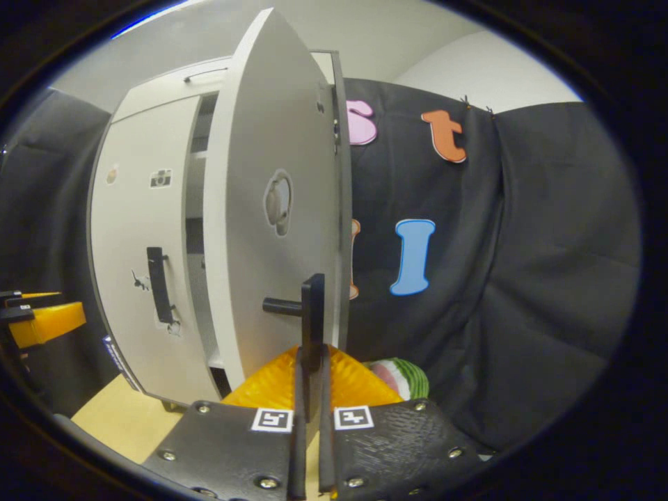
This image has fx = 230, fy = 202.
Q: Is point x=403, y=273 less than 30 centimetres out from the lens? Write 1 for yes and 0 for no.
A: 0
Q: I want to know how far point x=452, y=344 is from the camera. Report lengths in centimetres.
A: Estimated at 63.9 centimetres.
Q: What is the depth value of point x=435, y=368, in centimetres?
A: 67.1 centimetres.
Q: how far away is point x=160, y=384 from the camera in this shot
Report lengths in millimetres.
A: 249 millimetres.
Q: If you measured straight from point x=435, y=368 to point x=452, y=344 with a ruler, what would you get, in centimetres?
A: I get 13.8 centimetres.
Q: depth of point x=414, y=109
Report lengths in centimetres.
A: 48.4 centimetres, roughly.
